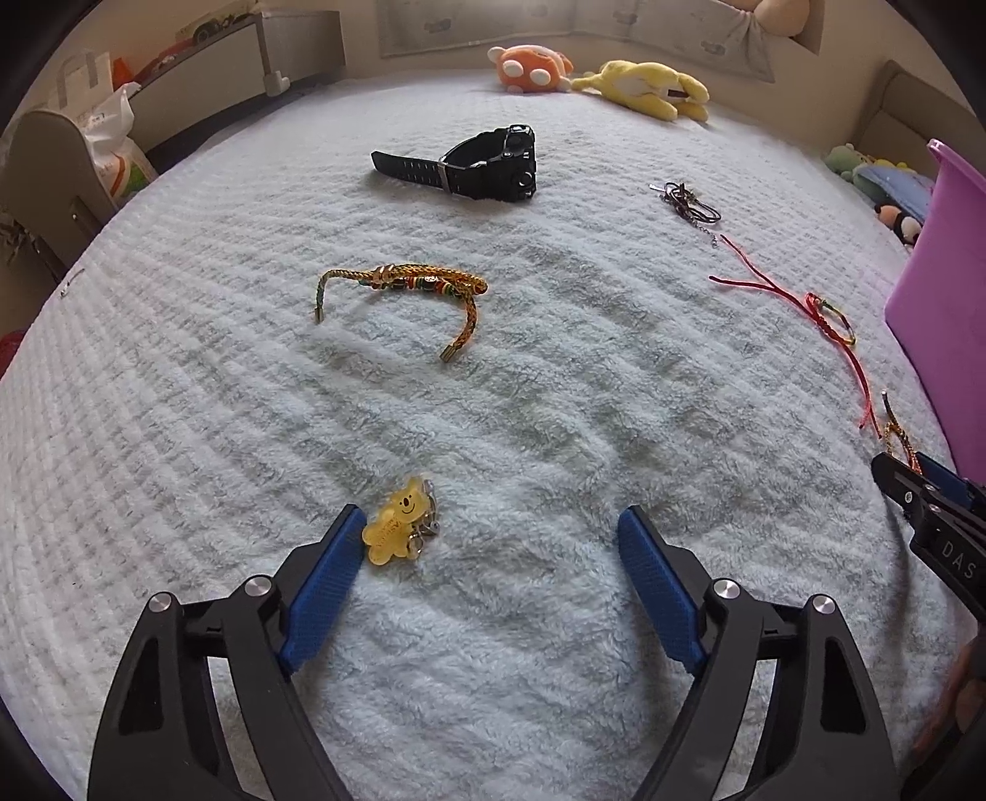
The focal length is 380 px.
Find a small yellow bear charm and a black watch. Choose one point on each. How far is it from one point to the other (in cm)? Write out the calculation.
Small yellow bear charm: at (398, 524), depth ≈ 10.2 cm
Black watch: at (487, 164), depth ≈ 19.4 cm
Gap across the image ≈ 18.4 cm
Depth gap = 19.4 − 10.2 = 9.2 cm
Straight-line distance = √(gap across the image² + depth gap²) = √(18.4² + 9.2²) = 20.6 cm
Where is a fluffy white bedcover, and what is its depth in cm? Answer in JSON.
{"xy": [185, 432], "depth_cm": 12.1}
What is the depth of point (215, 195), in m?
0.263
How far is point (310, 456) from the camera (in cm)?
11.7
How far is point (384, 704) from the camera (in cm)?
7.6
